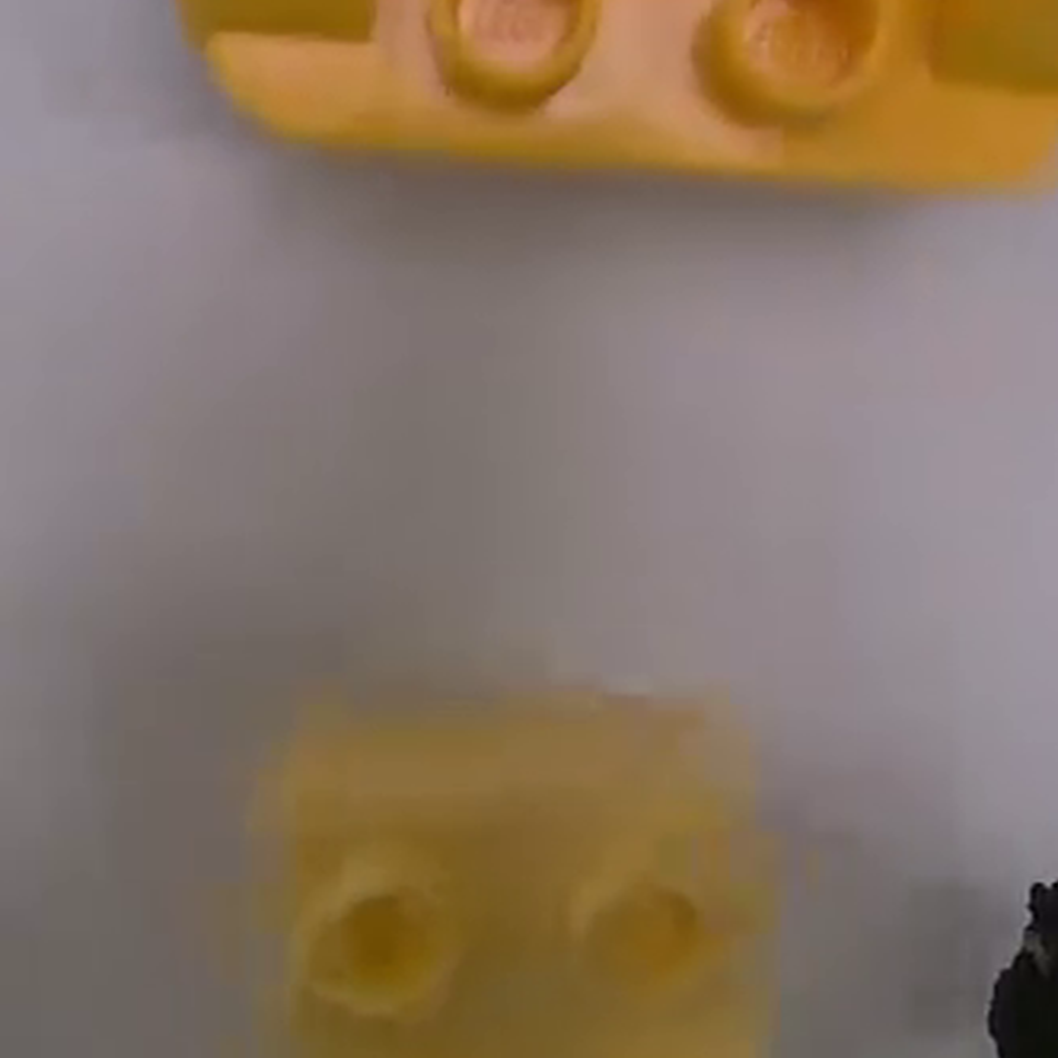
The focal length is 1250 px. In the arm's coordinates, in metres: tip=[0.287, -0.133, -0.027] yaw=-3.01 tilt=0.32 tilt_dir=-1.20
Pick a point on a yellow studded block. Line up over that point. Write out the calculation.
Yellow studded block: pixel (527, 986)
Spot straight below the gripper: (380, 989)
Error right in the picture ≈ 0.011 m
Error up in the picture ≈ 0.006 m
Picture right, in the arm's axes = (cos(yaw), sin(yaw)) = (cos(-3.01), sin(-3.01)) = (-0.991, -0.131)
Picture up, in the arm's axes = (-sin(yaw), cos(yaw)) = (0.131, -0.991)
Move = error right × picture right + error up × picture up = 0.011 × (-0.991, -0.131) + 0.006 × (0.131, -0.991) = (-0.010, -0.007) m
New position = tip + move = (0.287, -0.133) + (-0.010, -0.007) = (0.277, -0.140) m
Length of the move = √((-0.010)² + (-0.007)²) = 0.012 m
Lined up already (within 0.02 m)? 0.012 < 0.02, so yes
